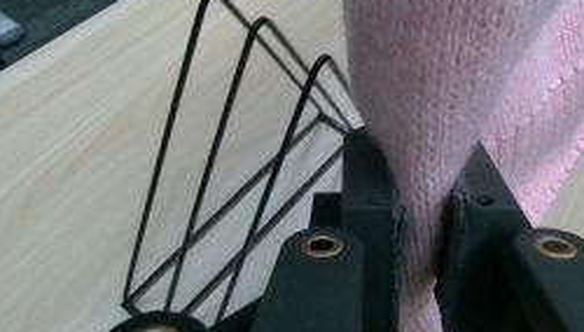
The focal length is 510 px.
Farther one, the spot at pixel <141, 298> or the pink cloth at <519, 3>?
the spot at pixel <141, 298>

Which of these two is further from the camera: the spot at pixel <416, 1>, the spot at pixel <206, 300>?
the spot at pixel <206, 300>

From where this photo was taken, how far away is the spot at pixel <45, 209>?
approximately 0.365 meters

